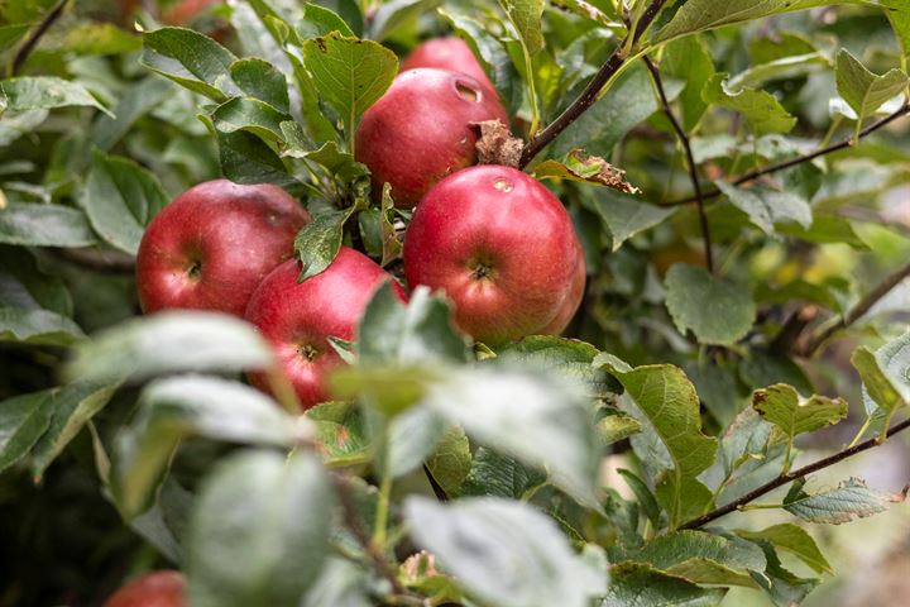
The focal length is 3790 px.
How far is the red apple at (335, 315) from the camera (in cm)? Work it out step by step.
Edges: (395, 279), (299, 402)
Actual size ~ 6.1 cm
Size in pixels = sqrt((395 - 299)**2 + (402 - 279)**2) = 156 px
Distance = focal length * actual size / size in pixels = 3790 * 6.1 / 156 = 148.2 cm
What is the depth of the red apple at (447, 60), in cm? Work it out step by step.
Edges: (399, 69), (495, 90)
Actual size ~ 4.2 cm
Size in pixels = sqrt((495 - 399)**2 + (90 - 69)**2) = 98 px
Distance = focal length * actual size / size in pixels = 3790 * 4.2 / 98 = 162.4 cm
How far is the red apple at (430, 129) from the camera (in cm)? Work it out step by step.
Edges: (475, 77), (375, 189)
Actual size ~ 6.0 cm
Size in pixels = sqrt((475 - 375)**2 + (189 - 77)**2) = 150 px
Distance = focal length * actual size / size in pixels = 3790 * 6.0 / 150 = 151.6 cm
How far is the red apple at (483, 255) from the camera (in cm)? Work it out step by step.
Edges: (403, 257), (584, 257)
Actual size ~ 7.1 cm
Size in pixels = 584 - 403 = 181 px
Distance = focal length * actual size / size in pixels = 3790 * 7.1 / 181 = 148.7 cm
